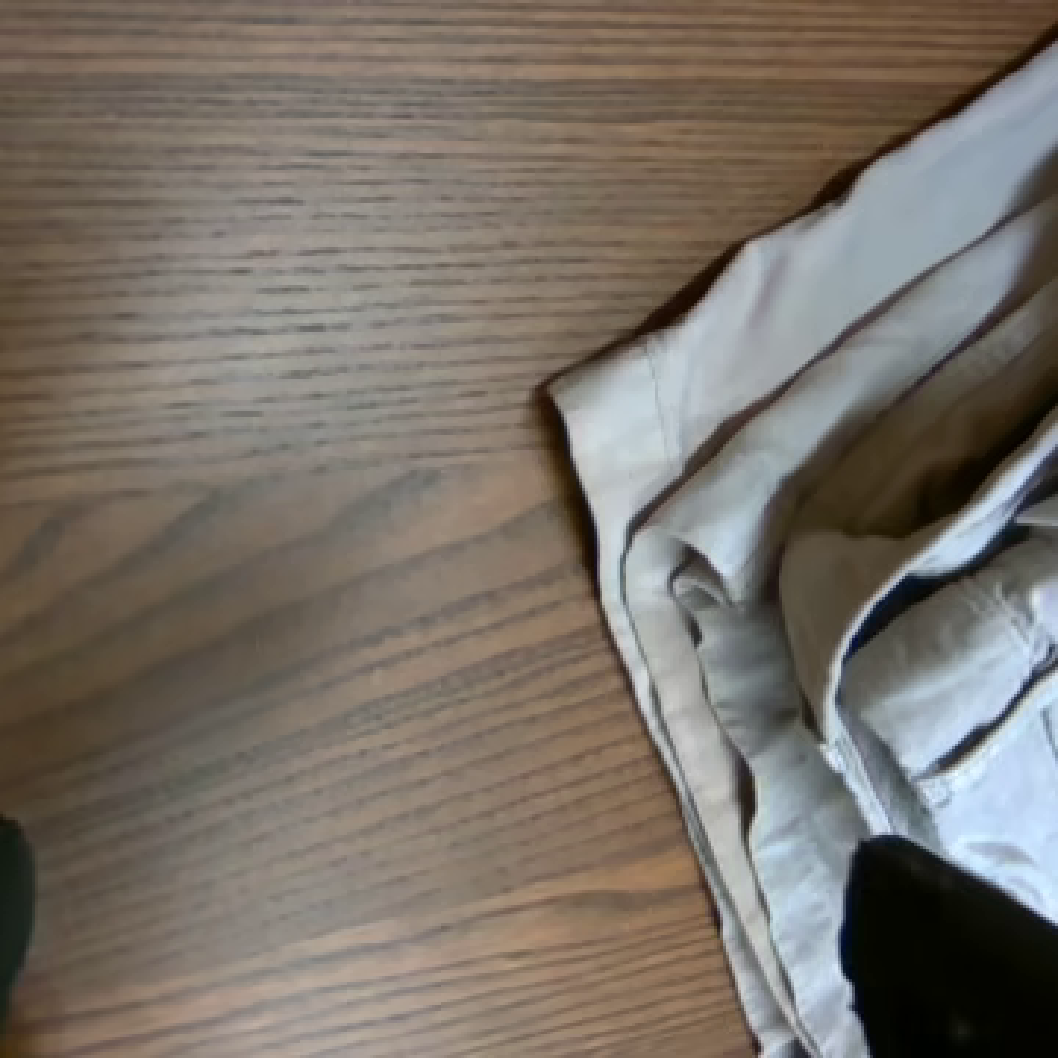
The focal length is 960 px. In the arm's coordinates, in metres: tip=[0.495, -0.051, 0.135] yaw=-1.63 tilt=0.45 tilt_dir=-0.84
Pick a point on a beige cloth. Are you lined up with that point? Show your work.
Beige cloth: pixel (965, 592)
Spot straight below the gripper: (248, 593)
Gap right in the image ≈ 0.172 m
Gap up in the image ≈ 0.000 m
Image right, in the arm's axes = (cos(yaw), sin(yaw)) = (cos(-1.63), sin(-1.63)) = (-0.059, -0.998)
Image up, in the arm's axes = (-sin(yaw), cos(yaw)) = (0.998, -0.059)
Move = gap right * image right + gap up * image up = 0.172 * (-0.059, -0.998) + 0.000 * (0.998, -0.059) = (-0.010, -0.172) m
New position = tip + move = (0.495, -0.051) + (-0.010, -0.172) = (0.485, -0.223) m
Distance to move = sqrt((-0.010)^2 + (-0.172)^2) = 0.172 m
Lined up (within 0.02 m)? 0.172 >= 0.02, so no
